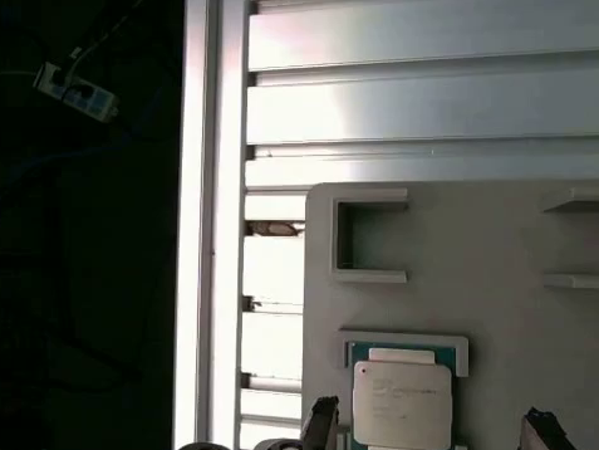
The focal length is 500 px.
the depth at pixel [129, 169]? I need it in mm. Format: JSON
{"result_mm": 1123}
Give the depth of pixel [426, 186] relative to the camera. I need it in mm. Format: JSON
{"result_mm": 236}
closest to cam between pixel [379, 14] and pixel [83, 65]? Format: JSON
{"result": "pixel [379, 14]"}
